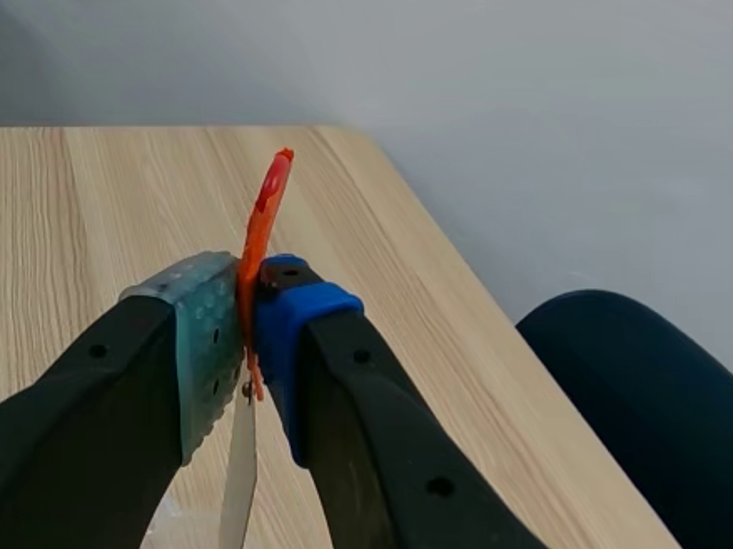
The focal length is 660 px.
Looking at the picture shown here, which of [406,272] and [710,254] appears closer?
[406,272]

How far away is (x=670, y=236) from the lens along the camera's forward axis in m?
0.898

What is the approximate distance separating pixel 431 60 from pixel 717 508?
559 millimetres

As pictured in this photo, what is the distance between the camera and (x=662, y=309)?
972 mm

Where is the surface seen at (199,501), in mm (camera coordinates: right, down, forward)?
(-117, 158, 450)

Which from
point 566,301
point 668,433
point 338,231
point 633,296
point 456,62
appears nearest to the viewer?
point 668,433

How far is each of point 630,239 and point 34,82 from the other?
87.4 cm

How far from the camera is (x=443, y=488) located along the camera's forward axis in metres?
0.068

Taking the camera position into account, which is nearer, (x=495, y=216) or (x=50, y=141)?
(x=50, y=141)

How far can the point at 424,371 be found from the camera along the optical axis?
1.966 ft

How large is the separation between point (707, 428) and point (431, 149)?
470mm

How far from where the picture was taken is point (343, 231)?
71.6 cm

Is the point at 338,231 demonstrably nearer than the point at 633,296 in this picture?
Yes

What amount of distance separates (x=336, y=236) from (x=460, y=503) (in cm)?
64.8

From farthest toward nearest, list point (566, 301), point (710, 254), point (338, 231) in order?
point (710, 254) → point (338, 231) → point (566, 301)

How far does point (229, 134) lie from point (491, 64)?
330mm

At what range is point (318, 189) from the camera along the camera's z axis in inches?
29.94

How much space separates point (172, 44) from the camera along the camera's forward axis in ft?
2.761

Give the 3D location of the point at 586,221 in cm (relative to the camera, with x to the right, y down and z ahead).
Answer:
(29.6, -7.3, 90.7)

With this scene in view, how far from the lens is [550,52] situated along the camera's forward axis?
781 mm

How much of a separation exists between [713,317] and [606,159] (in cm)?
30.3

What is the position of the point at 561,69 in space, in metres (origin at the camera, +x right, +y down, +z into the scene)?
(0.231, -0.244, 0.790)

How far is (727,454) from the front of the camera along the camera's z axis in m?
0.563
